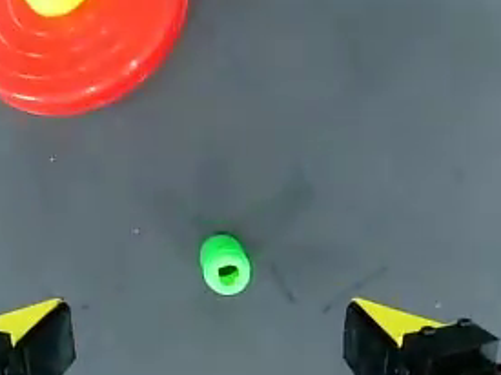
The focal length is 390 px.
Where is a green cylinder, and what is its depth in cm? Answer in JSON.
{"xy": [224, 266], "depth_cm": 20.3}
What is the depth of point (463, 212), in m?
0.262
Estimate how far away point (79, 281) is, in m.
0.240
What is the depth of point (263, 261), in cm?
24.9
